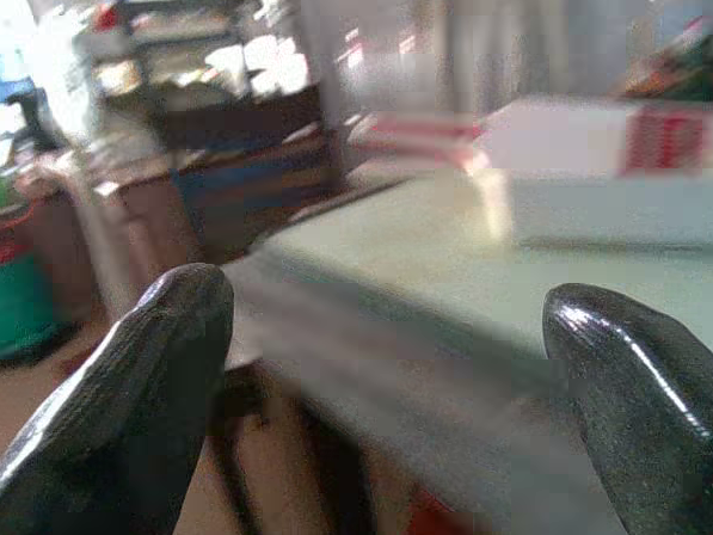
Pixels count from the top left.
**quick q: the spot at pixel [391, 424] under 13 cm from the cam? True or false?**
False.

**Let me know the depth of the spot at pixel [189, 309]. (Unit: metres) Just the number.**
0.079

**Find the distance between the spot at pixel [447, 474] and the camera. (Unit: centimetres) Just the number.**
21.7

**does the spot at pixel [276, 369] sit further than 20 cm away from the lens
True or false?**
True.

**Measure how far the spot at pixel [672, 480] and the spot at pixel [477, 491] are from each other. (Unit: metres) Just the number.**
0.157

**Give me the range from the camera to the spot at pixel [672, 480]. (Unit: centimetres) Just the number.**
6.5

